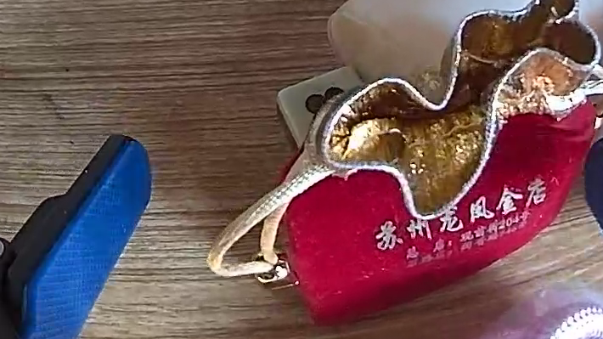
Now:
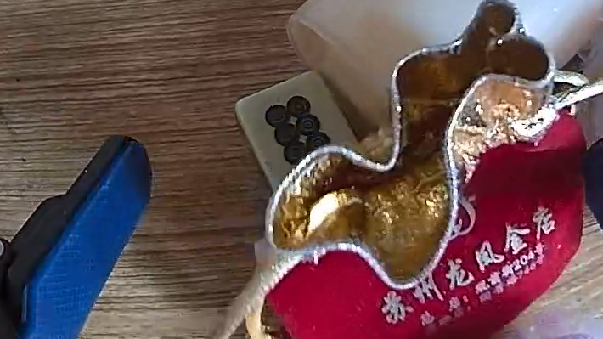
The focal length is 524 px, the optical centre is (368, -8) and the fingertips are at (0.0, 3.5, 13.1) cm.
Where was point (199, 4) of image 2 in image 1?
[240, 8]
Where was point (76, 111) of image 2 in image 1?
[124, 100]
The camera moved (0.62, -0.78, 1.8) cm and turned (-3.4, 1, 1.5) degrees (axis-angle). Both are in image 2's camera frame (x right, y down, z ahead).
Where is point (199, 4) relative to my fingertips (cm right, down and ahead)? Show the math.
In image 1: (240, 8)
Lens distortion: too large to triangulate
Estimated depth ≈ 16.2 cm
Right of the camera ≈ -5.4 cm
Down from the camera ≈ 0.4 cm
From the fingertips = (right, down, depth) - fingertips = (-5.4, 0.4, 16.2) - (0.0, 3.5, 13.1) = (-5.4, -3.1, 3.1) cm
Between the fingers? no
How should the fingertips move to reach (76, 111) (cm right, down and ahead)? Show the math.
In image 1: (124, 100)
Lens distortion: too large to triangulate
Estimated depth ≈ 13.4 cm
Right of the camera ≈ -8.6 cm
Down from the camera ≈ 3.5 cm
From the fingertips = (right, down, depth) - fingertips = (-8.6, 3.5, 13.4) - (0.0, 3.5, 13.1) = (-8.6, 0.0, 0.3) cm
Between the fingers? no
